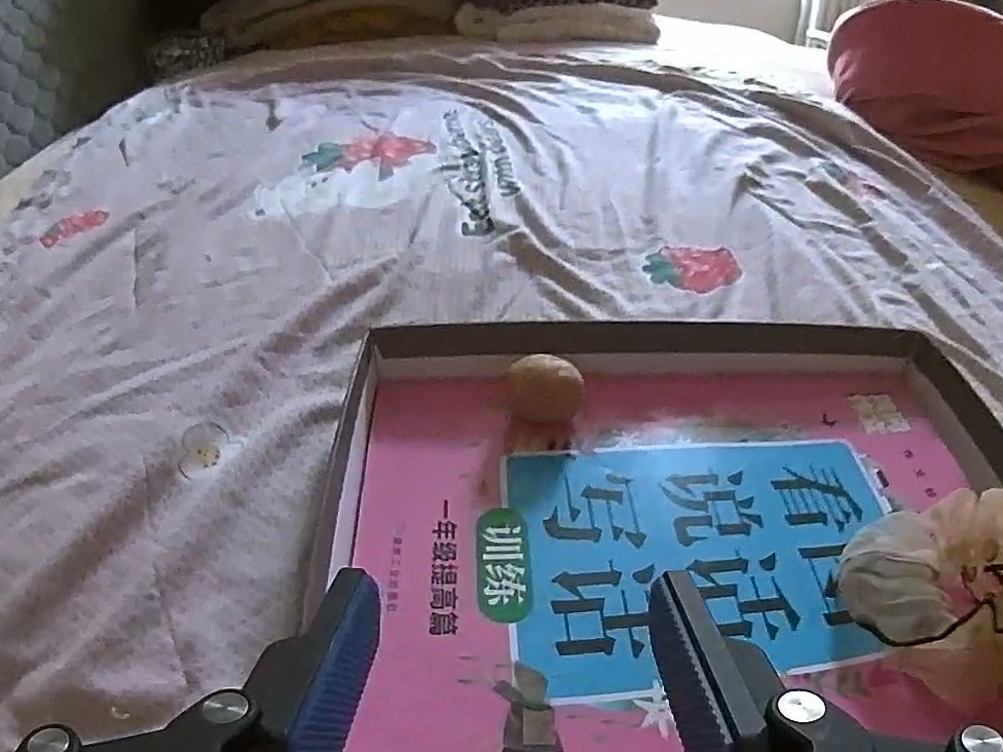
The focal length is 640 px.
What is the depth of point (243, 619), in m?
0.21
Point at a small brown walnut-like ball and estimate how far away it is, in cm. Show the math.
Location: (544, 385)
Edge pixels: (508, 389), (584, 389)
Apparent size = 584 − 508 = 76 px
Actual size ≈ 3.3 cm
Distance = focal length × actual size / apparent size = 640 × 3.3 / 76 = 27.8 cm
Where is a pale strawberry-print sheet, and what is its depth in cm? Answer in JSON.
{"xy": [65, 487], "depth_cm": 23.6}
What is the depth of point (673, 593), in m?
0.11
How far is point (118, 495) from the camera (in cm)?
23.3
